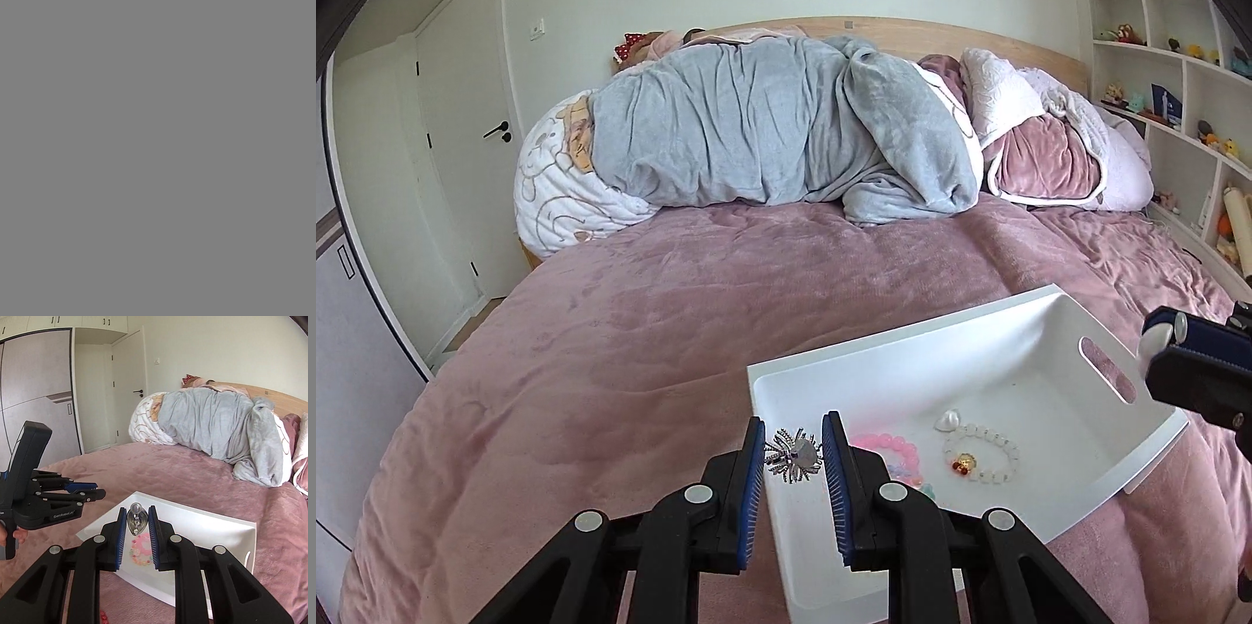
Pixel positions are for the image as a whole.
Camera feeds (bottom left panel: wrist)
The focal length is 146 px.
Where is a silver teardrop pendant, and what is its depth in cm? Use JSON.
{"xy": [136, 520], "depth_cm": 12.0}
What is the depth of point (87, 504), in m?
0.46
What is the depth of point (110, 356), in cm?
200.0
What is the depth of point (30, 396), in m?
1.16
